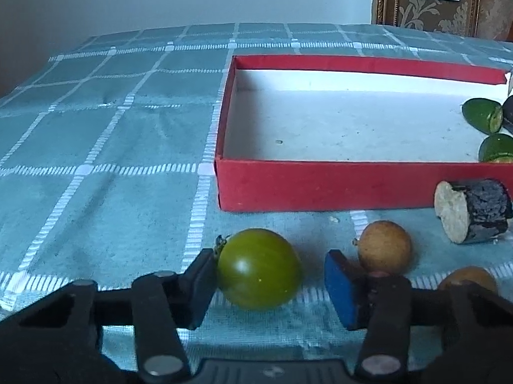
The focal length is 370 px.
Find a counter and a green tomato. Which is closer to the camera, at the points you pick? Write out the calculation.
Counter: at (35, 176), depth ≈ 23.1 cm
Green tomato: at (259, 269), depth ≈ 13.6 cm
Compare the depths: 13.6 < 23.1
Closer to the camera: green tomato
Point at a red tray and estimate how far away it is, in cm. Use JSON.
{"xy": [408, 187], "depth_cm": 19.1}
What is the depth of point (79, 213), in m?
0.199
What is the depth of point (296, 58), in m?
0.342
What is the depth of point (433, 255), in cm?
17.5
